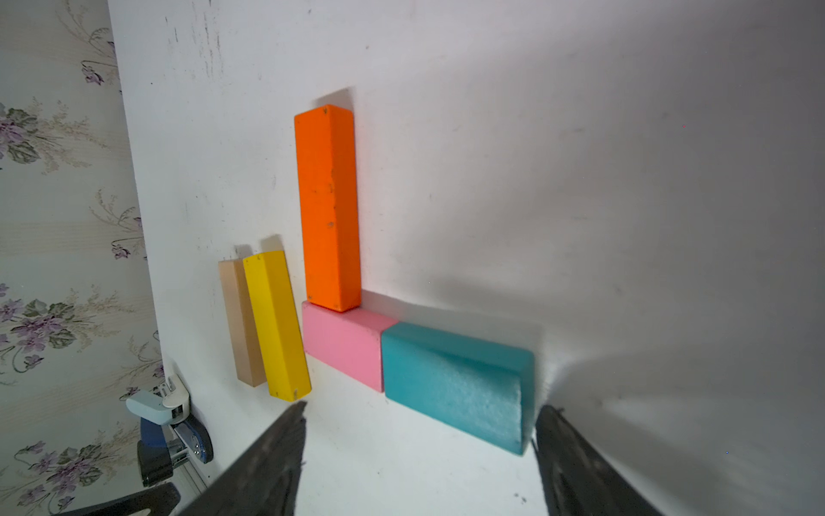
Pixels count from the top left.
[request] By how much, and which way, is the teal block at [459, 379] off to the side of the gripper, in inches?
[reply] Right 0.5 inches.
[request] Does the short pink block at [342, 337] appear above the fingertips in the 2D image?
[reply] Yes.
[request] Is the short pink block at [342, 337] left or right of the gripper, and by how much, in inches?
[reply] Left 1.5 inches.
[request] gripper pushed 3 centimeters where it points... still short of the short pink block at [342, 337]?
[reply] Yes.
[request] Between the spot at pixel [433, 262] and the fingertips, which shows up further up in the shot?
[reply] The spot at pixel [433, 262].
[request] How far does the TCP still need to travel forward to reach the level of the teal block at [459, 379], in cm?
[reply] 1.1 centimeters.
